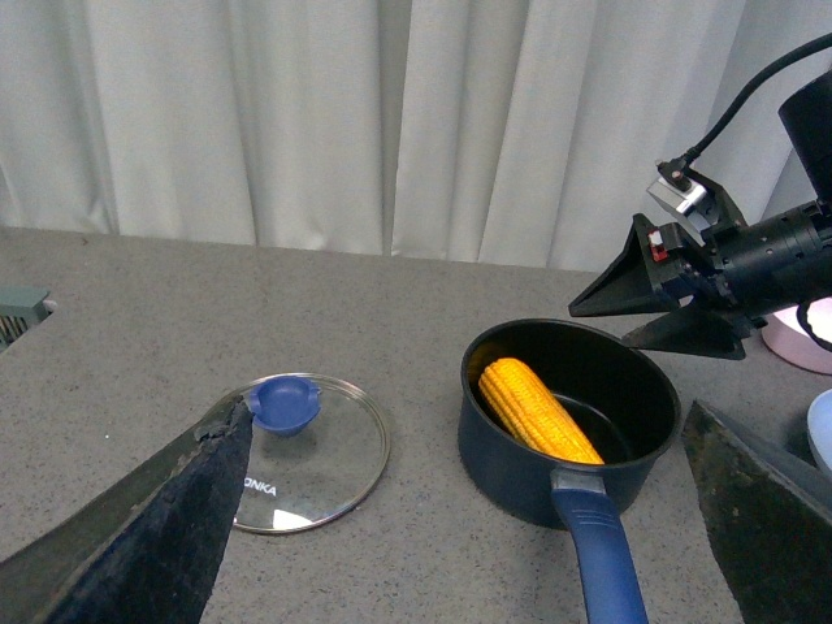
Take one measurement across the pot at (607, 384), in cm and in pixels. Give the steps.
Physical size ≈ 13.1 cm
Opposite edges: (461, 451), (643, 483)
Apparent size = √((643 - 461)² + (483 - 451)²) = 185 px
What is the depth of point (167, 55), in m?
0.607
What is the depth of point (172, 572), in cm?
7.3
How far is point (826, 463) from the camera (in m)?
0.434
